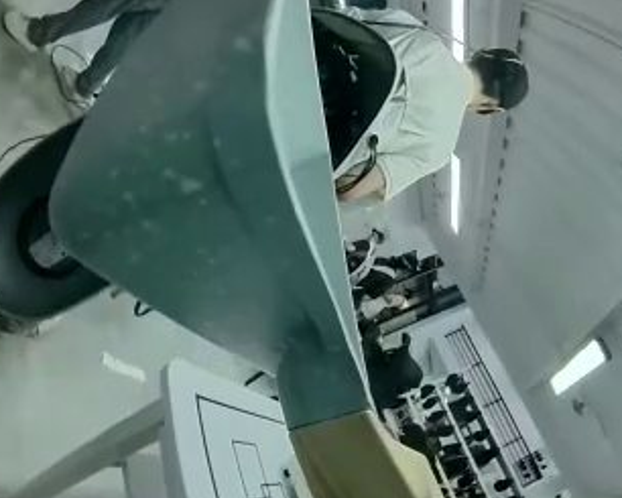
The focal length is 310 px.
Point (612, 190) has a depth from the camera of 5.1 ft.
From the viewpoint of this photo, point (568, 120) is 6.0 ft away.
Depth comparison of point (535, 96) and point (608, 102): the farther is point (535, 96).
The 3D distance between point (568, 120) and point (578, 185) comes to 1.7 ft.
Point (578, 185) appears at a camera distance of 6.3 ft.
